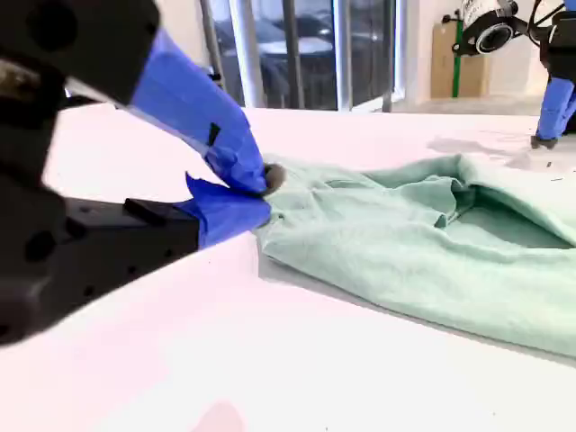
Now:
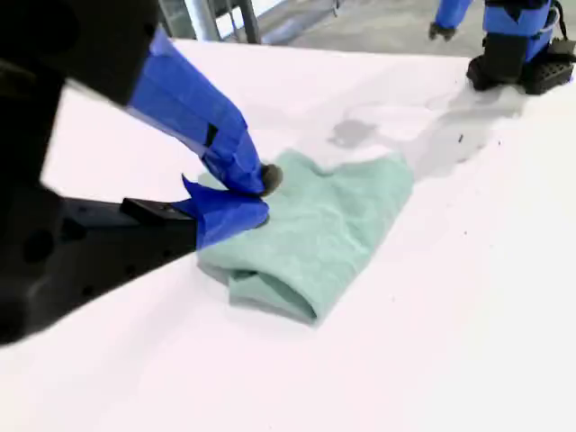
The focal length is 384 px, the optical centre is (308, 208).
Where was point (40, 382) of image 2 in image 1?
out of view
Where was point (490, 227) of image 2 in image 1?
out of view
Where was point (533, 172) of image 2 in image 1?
out of view
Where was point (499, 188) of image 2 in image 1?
out of view
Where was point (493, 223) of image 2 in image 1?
out of view
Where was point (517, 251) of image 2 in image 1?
out of view
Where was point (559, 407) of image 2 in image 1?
out of view
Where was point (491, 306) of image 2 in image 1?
out of view
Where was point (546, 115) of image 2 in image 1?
out of view
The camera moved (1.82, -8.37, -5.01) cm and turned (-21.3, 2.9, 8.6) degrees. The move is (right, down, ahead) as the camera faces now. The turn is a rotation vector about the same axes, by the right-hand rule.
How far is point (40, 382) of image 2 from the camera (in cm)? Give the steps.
Match in image 1: out of view, so can't triangulate
Depth by eye: about 18.9 cm
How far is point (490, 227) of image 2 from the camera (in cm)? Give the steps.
Match in image 1: out of view, so can't triangulate
Depth by eye: about 20.6 cm
